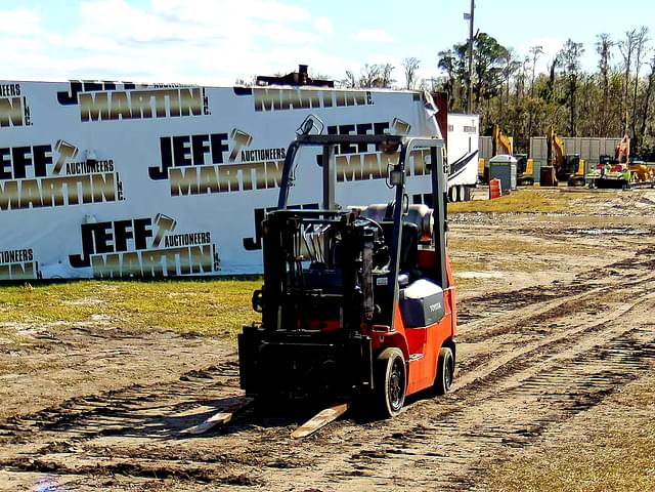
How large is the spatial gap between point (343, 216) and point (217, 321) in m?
7.38

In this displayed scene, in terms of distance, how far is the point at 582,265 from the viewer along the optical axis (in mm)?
23688

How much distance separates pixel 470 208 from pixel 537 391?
30.6m

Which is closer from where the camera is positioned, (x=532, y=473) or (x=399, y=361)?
(x=532, y=473)

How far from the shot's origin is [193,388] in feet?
36.0

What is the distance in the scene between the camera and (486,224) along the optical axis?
3394 centimetres

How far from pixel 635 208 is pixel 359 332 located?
3395 centimetres

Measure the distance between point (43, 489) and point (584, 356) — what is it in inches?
306

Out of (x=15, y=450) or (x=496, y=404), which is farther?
(x=496, y=404)

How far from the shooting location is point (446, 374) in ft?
34.3

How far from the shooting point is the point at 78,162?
1966cm

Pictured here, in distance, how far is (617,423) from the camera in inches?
365

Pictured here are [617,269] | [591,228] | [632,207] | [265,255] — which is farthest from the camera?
[632,207]

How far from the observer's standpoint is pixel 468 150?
46.7m

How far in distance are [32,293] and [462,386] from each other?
390 inches

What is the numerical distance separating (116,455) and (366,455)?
1.94 meters

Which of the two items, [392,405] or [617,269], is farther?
[617,269]

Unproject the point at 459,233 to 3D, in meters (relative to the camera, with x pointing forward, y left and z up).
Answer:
(30.94, -3.93, 0.38)

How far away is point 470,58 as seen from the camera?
2015 inches

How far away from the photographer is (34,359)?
1276 centimetres

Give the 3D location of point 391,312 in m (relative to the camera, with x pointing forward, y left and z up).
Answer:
(9.02, -0.56, -0.57)

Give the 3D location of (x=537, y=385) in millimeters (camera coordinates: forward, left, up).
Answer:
(11062, -2247, -1493)

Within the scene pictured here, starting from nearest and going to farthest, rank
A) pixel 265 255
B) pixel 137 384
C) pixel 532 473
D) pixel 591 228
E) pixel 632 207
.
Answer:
pixel 532 473 → pixel 265 255 → pixel 137 384 → pixel 591 228 → pixel 632 207
